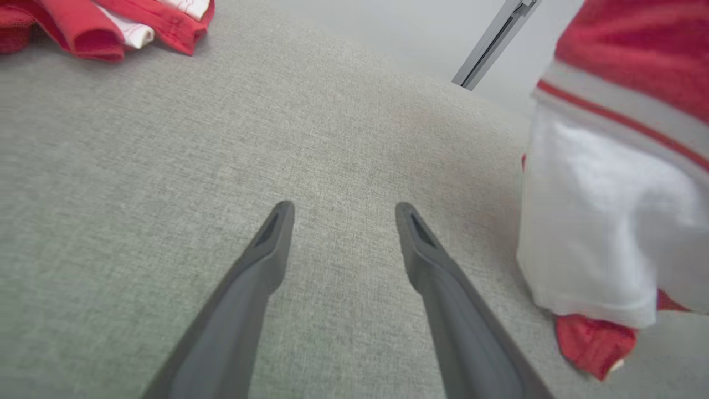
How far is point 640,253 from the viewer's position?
126 mm

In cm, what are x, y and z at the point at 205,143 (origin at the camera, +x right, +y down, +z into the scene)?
(-8.2, -2.7, 14.9)

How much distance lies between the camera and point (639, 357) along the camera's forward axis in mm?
173

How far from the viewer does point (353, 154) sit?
0.19m

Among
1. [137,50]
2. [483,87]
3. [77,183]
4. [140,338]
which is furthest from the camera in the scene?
[483,87]

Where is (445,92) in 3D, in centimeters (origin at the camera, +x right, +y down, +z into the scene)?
(11.1, -12.1, 32.5)

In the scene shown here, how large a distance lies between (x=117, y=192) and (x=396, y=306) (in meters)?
0.14

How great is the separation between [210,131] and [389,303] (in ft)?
0.45

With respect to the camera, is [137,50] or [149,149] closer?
[149,149]

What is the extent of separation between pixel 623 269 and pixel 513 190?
0.11 meters

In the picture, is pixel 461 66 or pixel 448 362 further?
pixel 461 66

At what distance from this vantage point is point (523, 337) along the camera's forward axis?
148 millimetres

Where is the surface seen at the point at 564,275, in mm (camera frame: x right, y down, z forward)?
(118, 46, 148)

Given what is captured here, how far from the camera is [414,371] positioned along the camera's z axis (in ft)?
0.39

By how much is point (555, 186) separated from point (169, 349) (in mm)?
188

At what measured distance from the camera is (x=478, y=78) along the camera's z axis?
69.5 centimetres

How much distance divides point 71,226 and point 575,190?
0.23 m

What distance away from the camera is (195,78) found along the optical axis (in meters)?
0.18

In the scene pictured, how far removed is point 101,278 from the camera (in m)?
0.10

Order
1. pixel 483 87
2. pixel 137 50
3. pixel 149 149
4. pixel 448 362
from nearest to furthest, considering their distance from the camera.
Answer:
1. pixel 448 362
2. pixel 149 149
3. pixel 137 50
4. pixel 483 87

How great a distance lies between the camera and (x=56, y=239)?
0.327 ft

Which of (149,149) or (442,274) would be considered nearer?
(442,274)

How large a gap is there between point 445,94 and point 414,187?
0.606 ft
